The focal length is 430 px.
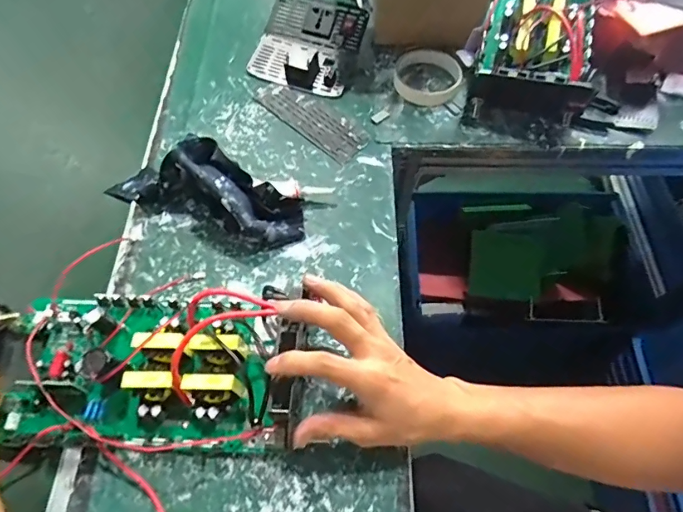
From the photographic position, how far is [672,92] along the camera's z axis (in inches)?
21.71

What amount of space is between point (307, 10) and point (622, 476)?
2.073 ft

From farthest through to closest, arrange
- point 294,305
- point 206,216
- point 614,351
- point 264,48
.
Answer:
point 614,351 > point 264,48 > point 206,216 > point 294,305

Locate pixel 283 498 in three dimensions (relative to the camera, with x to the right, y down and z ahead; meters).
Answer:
(-0.047, 0.195, 0.348)

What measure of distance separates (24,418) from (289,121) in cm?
40.3

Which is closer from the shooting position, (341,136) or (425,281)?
(341,136)

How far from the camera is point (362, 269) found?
44.4 cm

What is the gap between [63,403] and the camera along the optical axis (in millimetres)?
372

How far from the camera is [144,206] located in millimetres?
473

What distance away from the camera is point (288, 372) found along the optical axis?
31.6cm

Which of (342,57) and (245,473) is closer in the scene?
(245,473)

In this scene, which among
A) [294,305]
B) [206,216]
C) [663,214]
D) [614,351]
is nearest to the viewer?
[294,305]

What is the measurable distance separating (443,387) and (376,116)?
0.336 meters

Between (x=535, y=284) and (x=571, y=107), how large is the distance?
0.669 m

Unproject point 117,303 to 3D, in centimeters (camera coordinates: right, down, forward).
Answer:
(-21.2, 4.5, 41.0)

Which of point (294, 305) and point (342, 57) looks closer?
point (294, 305)

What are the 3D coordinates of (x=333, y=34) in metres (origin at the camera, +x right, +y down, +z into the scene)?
(-0.011, -0.299, 0.584)

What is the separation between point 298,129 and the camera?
52.8 cm

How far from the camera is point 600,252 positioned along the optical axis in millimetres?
1033

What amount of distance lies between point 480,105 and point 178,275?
0.401 meters

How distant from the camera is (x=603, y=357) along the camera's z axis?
925 millimetres

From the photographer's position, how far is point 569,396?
0.383 m

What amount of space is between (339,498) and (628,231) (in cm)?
100.2
